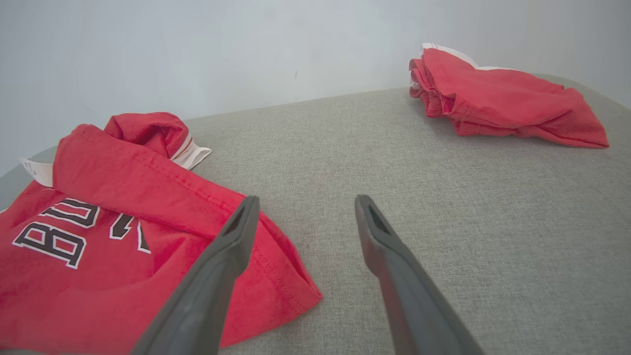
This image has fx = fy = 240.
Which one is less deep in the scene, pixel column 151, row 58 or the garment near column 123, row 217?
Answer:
the garment near column 123, row 217
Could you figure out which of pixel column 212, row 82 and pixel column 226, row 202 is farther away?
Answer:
pixel column 212, row 82
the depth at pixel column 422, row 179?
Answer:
20.3 cm
